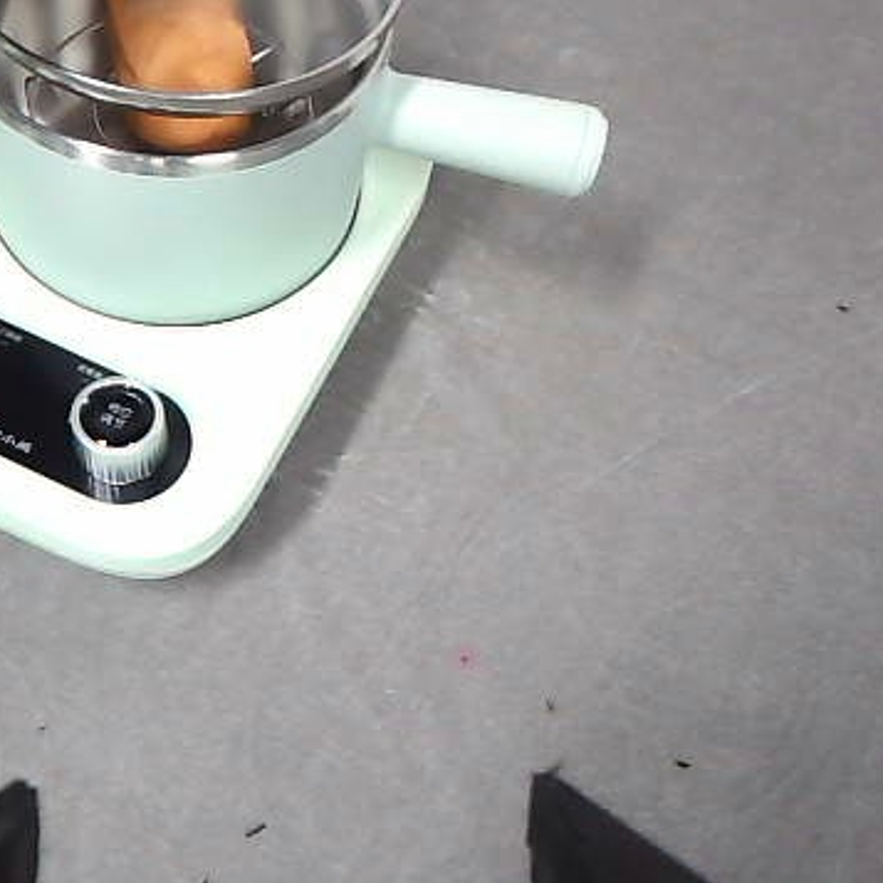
In the end effector's frame, what is the left/right and up/down move toward the potato seen at (176, 48)?
The offset is 3.6 centimetres to the left and 9.3 centimetres up.
How far from the camera would you say the potato seen at (176, 48) is?
37.9 centimetres from the camera.
